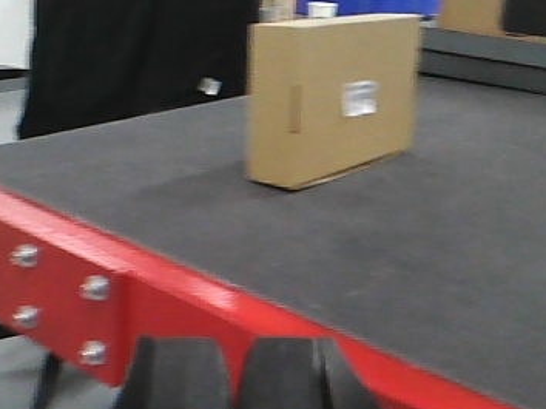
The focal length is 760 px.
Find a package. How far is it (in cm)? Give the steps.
Pixel: (332, 82)
Opposite edges: (331, 176), (335, 17)
Span in the image = sqrt((335 - 331)^2 + (176 - 17)^2) = 159 px
Real span: about 15.6 cm
Distance = focal length * real span / span in the image = 760 * 15.6 / 159 = 74.6 cm
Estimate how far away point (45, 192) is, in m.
0.685
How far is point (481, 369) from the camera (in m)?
0.441
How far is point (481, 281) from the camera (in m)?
0.553
